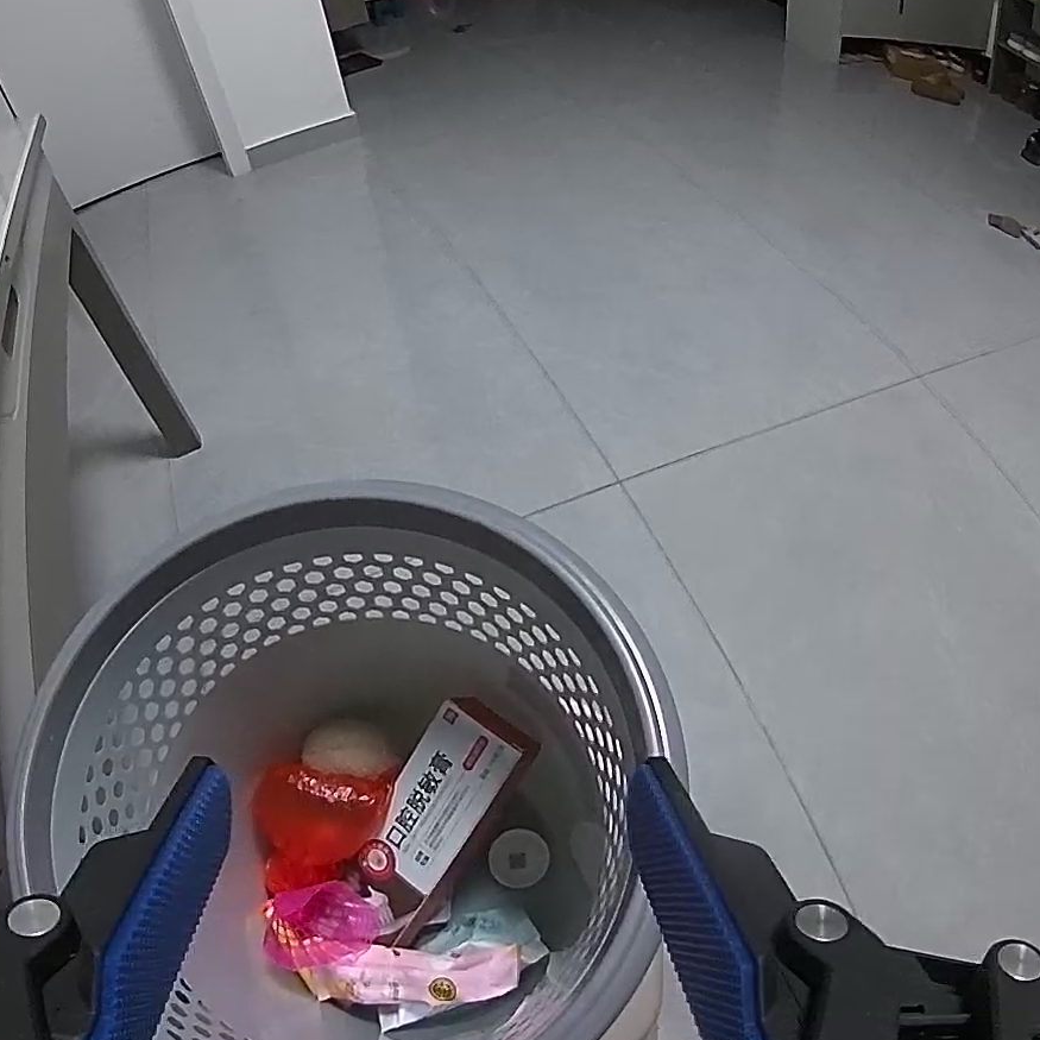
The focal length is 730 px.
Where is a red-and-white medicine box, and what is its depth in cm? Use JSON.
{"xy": [453, 792], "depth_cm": 38.0}
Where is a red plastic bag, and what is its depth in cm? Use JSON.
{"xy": [312, 814], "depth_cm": 41.5}
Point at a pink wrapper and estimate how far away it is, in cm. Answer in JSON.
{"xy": [325, 918], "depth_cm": 40.7}
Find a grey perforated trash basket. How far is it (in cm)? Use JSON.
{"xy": [613, 673], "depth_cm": 25.7}
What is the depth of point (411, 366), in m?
1.38
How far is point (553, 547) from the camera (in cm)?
27.4
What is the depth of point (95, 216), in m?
2.12
